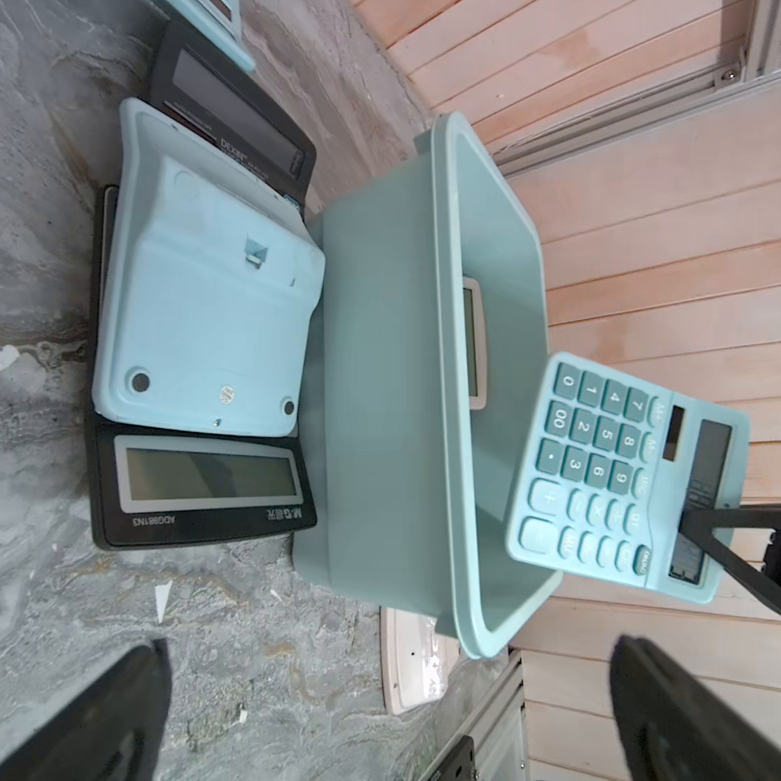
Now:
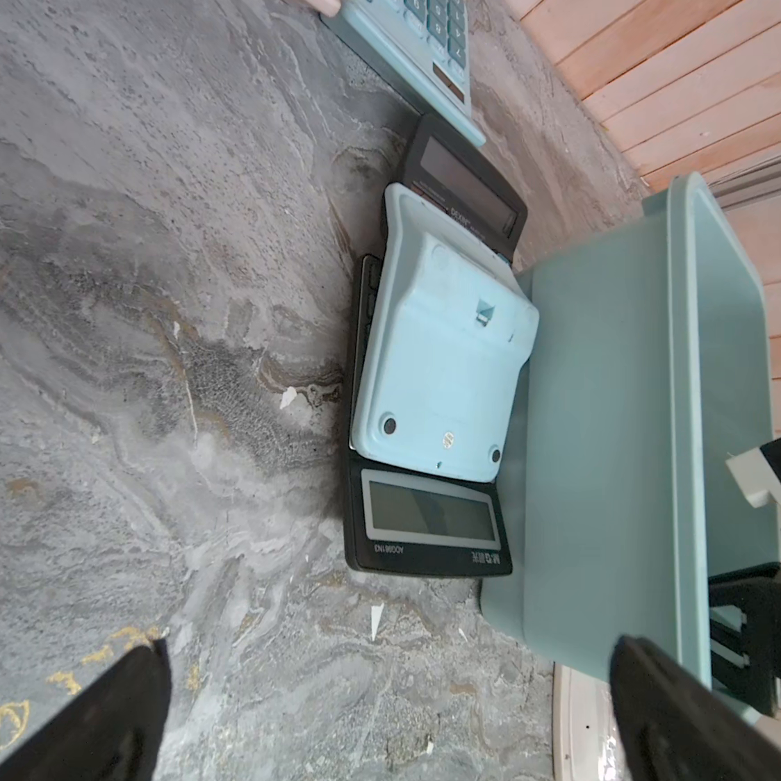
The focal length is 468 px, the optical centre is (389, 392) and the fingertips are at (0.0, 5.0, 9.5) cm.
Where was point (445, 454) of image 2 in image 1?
[224, 410]
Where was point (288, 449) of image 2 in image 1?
[11, 421]
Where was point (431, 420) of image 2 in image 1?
[200, 373]
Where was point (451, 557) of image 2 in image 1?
[241, 519]
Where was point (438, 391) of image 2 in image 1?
[207, 341]
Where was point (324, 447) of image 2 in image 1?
[69, 416]
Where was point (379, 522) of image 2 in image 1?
[140, 492]
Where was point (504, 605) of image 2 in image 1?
[314, 557]
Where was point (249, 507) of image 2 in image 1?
out of view
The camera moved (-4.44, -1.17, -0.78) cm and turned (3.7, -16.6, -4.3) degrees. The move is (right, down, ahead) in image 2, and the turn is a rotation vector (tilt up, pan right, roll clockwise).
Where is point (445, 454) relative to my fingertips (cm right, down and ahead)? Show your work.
Same point in image 1: (224, 410)
Lens distortion: small
Without the rotation = (224, 410) rotated by (-3.7, 16.6, 4.3) degrees = (364, 432)
Shift in x = 364 − 445 = -81 px
Pixels from centre = 364 − 389 = -25 px
Depth = (focal length × move right − pixels from centre × move ahead) / shift = (468 × (-4.44) − (-25) × (-0.78)) / (-81) = (-2077.92 − 19.5) / (-81) = -2097.42 / (-81) = 25.9 cm
Right of the camera ≈ 3.1 cm
Down from the camera ≈ 3.2 cm
Offset = (right, down, depth) − fingertips = (3.1, 3.2, 25.9) − (0.0, 5.0, 9.5) = (3.1, -1.8, 16.4) cm
Would closing now pinch that exact spot? no
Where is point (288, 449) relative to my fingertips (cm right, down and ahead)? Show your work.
Same point in image 1: (11, 421)
Lens distortion: small
Without the rotation = (11, 421) rotated by (-3.7, 16.6, 4.3) degrees = (194, 425)
Shift in x = 194 − 288 = -94 px
Pixels from centre = 194 − 389 = -195 px
Depth = (focal length × move right − pixels from centre × move ahead) / shift = (468 × (-4.44) − (-195) × (-0.78)) / (-94) = (-2077.92 − 152.1) / (-94) = -2230.02 / (-94) = 23.7 cm
Right of the camera ≈ -5.1 cm
Down from the camera ≈ 2.7 cm
Offset = (right, down, depth) − fingertips = (-5.1, 2.7, 23.7) − (0.0, 5.0, 9.5) = (-5.1, -2.3, 14.2) cm
Would closing now pinch that exact spot? no
